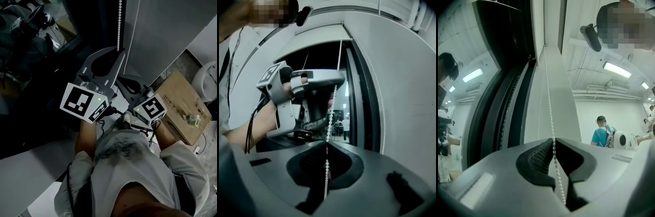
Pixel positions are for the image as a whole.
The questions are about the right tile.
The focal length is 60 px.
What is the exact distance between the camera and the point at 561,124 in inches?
10.01

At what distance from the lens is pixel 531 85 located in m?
0.364

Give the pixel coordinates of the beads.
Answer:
(553,138)

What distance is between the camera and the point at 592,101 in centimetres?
208.7

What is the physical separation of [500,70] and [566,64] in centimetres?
156.1

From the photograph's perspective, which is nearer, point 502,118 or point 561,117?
point 502,118

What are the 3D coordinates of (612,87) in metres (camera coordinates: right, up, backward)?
(2.359, 0.752, -1.524)

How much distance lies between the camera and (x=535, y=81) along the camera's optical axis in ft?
1.246

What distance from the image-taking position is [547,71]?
425 mm

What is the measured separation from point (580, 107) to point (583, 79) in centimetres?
95.5

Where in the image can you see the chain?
(550, 115)

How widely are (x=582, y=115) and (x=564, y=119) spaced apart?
2.005 metres

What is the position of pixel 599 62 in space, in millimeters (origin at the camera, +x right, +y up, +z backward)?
(1333, 1217, -1084)

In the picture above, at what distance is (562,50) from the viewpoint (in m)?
1.047

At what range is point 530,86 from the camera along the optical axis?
13.11 inches

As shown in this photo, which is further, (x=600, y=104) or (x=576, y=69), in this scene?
(x=600, y=104)

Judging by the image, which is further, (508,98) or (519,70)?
(519,70)

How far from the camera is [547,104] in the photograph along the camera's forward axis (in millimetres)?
303

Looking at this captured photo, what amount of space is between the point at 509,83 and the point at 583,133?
2.109 meters

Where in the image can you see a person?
(441, 72)
